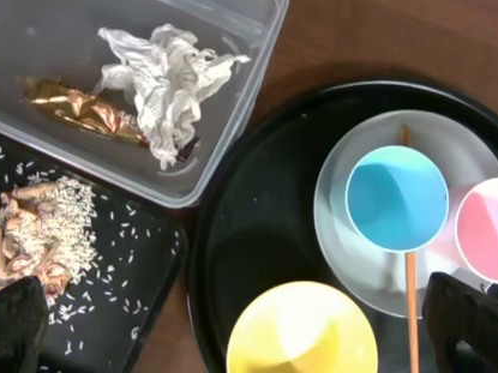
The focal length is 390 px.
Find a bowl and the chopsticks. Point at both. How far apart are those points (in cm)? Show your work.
Bowl: at (299, 331), depth: about 34.8 cm
Chopsticks: at (411, 289), depth: about 34.5 cm
Gap across the image: about 10.6 cm
Depth gap = 34.8 - 34.5 = 0.3 cm
Total distance = sqrt(gap across the image^2 + depth gap^2) = sqrt(10.6^2 + 0.3^2) = 10.6 cm
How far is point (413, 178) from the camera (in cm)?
29.4
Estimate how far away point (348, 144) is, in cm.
36.7
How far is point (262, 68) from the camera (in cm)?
27.7
